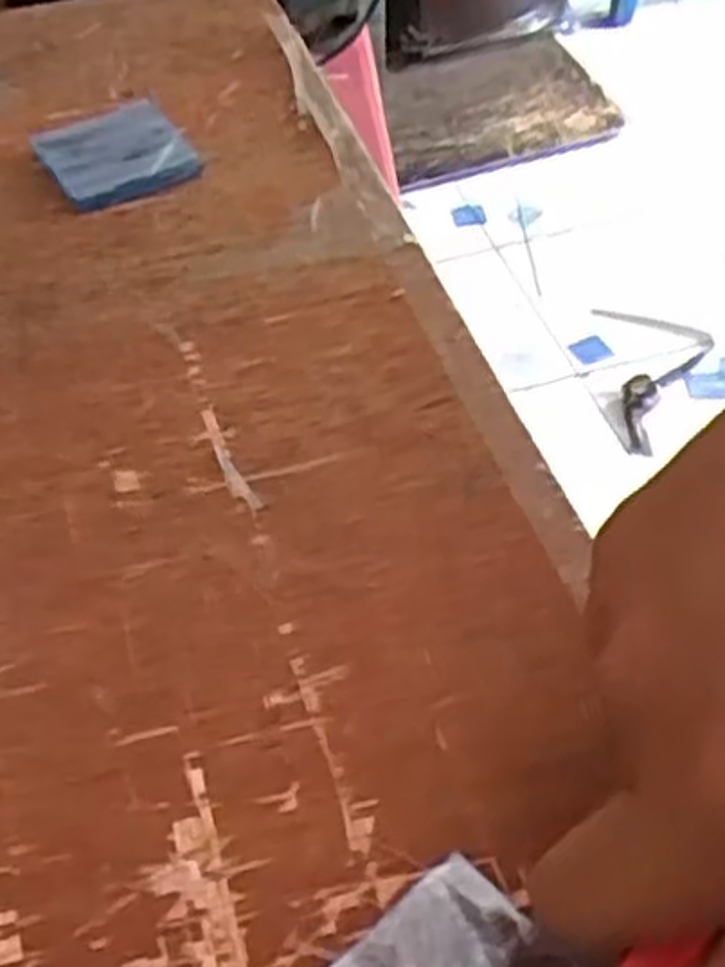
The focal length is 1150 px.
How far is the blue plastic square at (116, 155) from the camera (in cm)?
40.1
